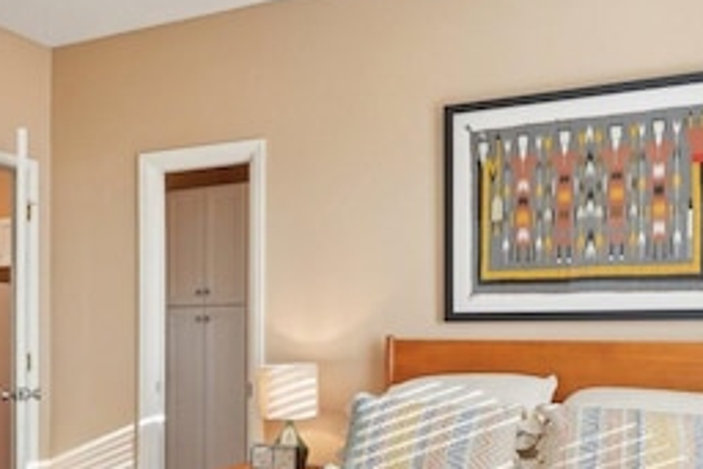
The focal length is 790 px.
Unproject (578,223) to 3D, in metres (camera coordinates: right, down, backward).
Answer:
(0.86, -0.03, -3.08)

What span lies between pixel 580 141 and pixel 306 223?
1.23 meters

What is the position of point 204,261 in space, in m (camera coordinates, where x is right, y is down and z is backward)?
(-0.94, 0.19, -4.96)

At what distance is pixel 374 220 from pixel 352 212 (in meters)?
0.11

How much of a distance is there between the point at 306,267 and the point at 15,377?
4.42 ft

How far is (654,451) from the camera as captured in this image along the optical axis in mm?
2190

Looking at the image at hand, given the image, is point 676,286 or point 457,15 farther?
point 457,15

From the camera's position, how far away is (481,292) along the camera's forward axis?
10.5ft

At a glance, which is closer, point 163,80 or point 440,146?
point 440,146

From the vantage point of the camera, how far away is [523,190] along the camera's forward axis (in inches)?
126

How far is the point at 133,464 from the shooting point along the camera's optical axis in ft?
12.6

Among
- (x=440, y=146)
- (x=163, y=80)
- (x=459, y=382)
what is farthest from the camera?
(x=163, y=80)

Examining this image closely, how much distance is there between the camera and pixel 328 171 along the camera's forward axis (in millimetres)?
3593

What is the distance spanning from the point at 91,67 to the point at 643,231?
2.89m

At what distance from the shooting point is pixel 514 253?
3182 mm

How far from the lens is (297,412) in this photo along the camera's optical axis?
3.17m

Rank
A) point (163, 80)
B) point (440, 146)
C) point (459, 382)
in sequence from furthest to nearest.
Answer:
point (163, 80) > point (440, 146) > point (459, 382)

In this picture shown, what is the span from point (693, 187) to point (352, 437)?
1.52 m

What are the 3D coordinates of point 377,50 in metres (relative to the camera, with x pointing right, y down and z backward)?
(0.10, -0.78, -3.56)

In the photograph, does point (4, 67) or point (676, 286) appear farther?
point (4, 67)

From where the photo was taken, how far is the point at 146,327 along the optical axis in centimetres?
392

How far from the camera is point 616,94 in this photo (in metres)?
3.08

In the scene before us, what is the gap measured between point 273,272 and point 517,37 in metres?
1.45
